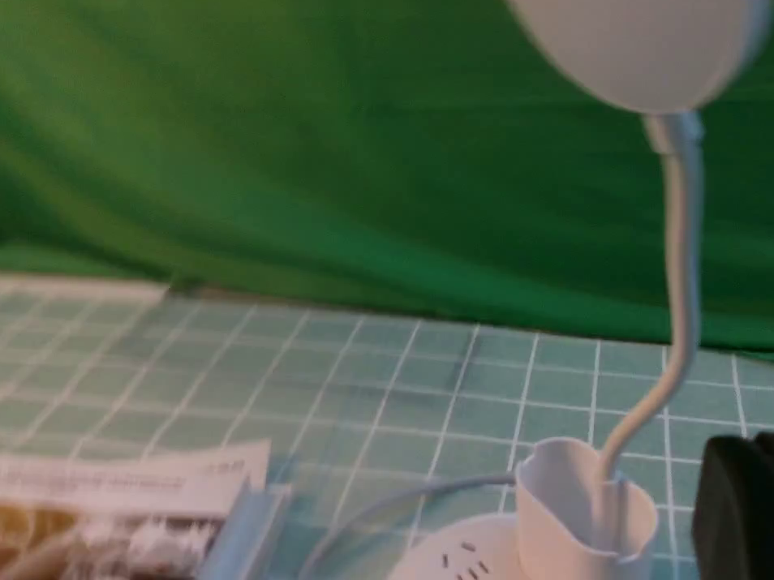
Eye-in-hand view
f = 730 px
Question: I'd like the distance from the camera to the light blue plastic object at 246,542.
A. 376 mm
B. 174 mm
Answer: A

